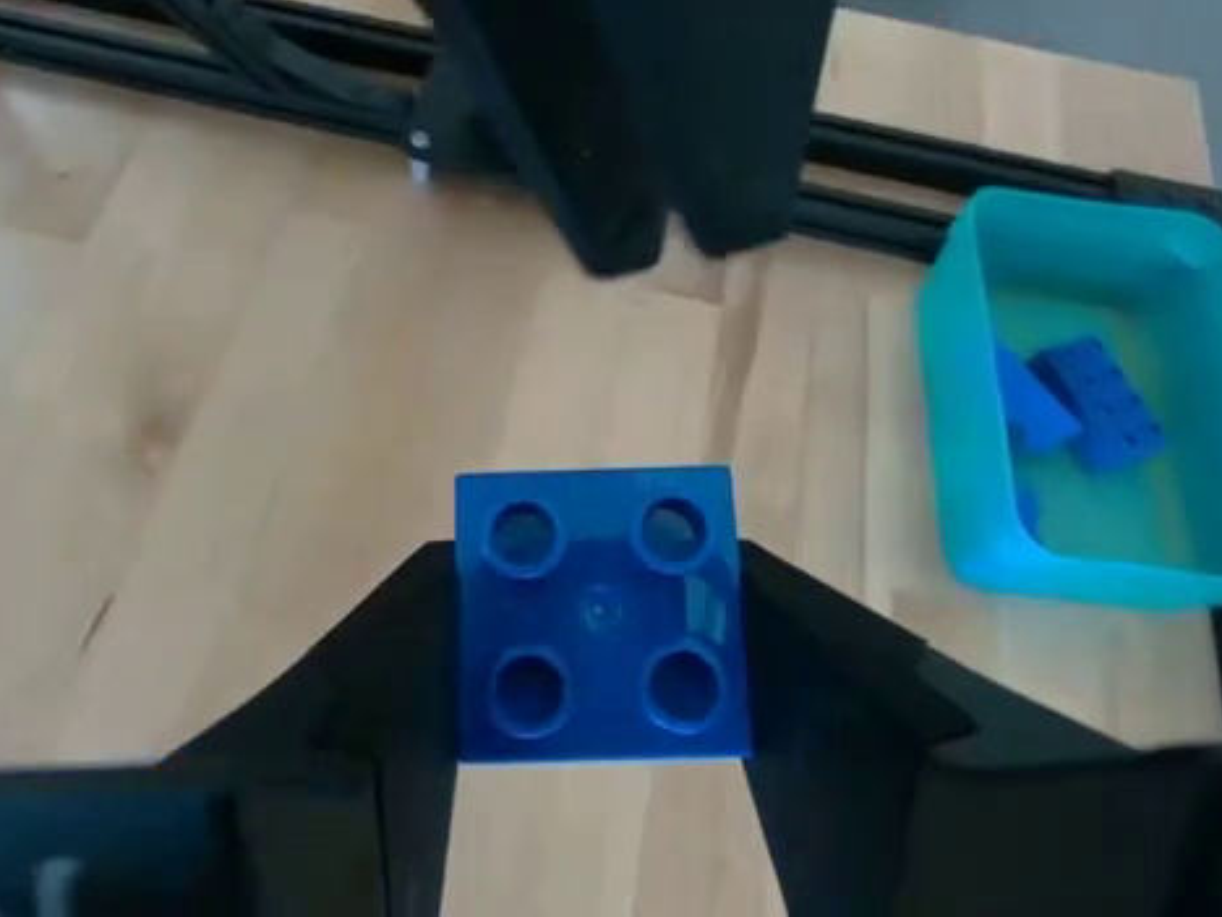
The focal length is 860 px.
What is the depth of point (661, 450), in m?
0.405
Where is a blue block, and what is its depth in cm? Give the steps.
Location: (596, 549)
Endpoints: (595, 472), (604, 759)
Apparent size = √((604 − 595)² + (759 − 472)²) = 287 px
Real size ≈ 3.2 cm
Depth = focal length × real size ÷ apparent size = 860 × 3.2 ÷ 287 = 9.6 cm
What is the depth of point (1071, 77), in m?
0.525
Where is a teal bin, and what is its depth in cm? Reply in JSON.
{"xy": [1191, 529], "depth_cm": 39.4}
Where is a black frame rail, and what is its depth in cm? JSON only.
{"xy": [312, 66], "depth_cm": 46.3}
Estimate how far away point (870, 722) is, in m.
0.066
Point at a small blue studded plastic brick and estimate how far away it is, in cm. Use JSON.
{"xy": [1043, 424], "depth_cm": 39.3}
